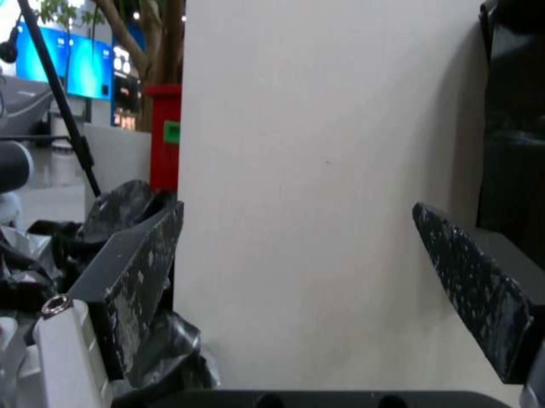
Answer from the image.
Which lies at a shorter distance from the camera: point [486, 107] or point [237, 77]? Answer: point [486, 107]
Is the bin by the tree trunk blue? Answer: No, it's red
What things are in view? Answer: Gripper jaws, pale panel, black plastic, red container, tree trunk, blue screens
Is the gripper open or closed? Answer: Open
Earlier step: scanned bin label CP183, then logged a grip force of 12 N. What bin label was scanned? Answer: CP183
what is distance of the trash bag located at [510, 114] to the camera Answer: 319 mm
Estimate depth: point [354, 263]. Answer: 459 mm
